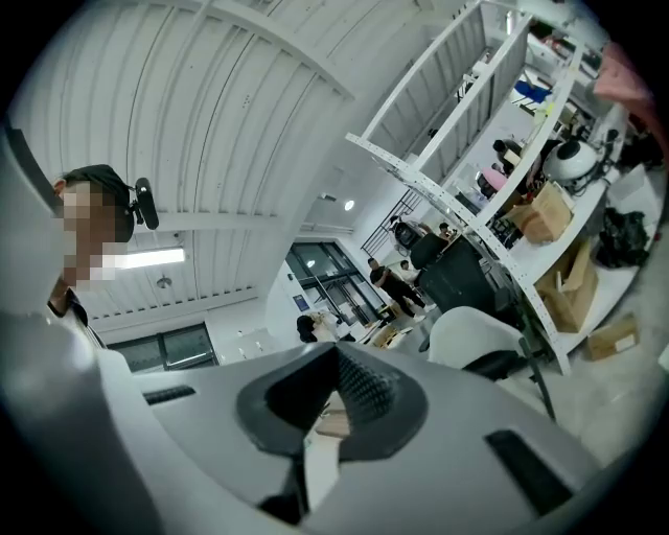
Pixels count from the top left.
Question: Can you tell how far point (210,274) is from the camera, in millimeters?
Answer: 2114 mm

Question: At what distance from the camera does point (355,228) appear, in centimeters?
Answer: 745.7 cm

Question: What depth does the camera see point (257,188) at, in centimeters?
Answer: 166.5 cm

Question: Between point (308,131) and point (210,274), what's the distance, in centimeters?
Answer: 244.7 cm

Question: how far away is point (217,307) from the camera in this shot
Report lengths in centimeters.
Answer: 249.3 cm

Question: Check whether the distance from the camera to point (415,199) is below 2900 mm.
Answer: no

